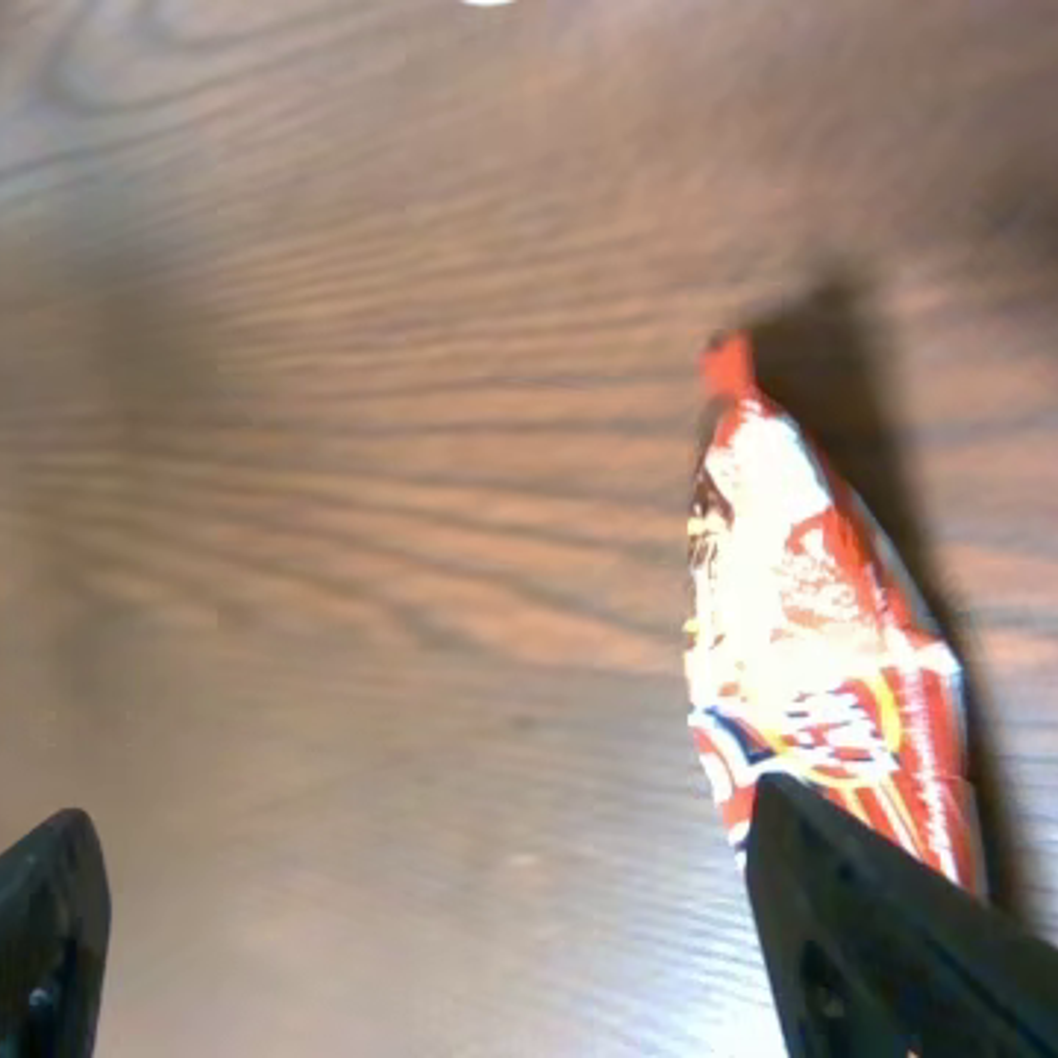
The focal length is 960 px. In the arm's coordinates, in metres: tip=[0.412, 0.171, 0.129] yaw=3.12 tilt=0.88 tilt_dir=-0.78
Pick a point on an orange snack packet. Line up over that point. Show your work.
Orange snack packet: pixel (821, 659)
Where the gripper would land: (807, 769)
Offset right in the image ~ 0.003 m
Offset up in the image ~ 0.021 m
Image right, in the arm's axes = (cos(yaw), sin(yaw)) = (cos(3.12), sin(3.12)) = (-1.000, 0.022)
Image up, in the arm's axes = (-sin(yaw), cos(yaw)) = (-0.022, -1.000)
Move = offset right * image right + offset up * image up = 0.003 * (-1.000, 0.022) + 0.021 * (-0.022, -1.000) = (-0.003, -0.021) m
New position = tip + move = (0.412, 0.171) + (-0.003, -0.021) = (0.409, 0.150) m
Distance to move = sqrt((-0.003)**2 + (-0.021)**2) = 0.021 m
Already lined up (within 0.02 m)? 0.021 >= 0.02, so no
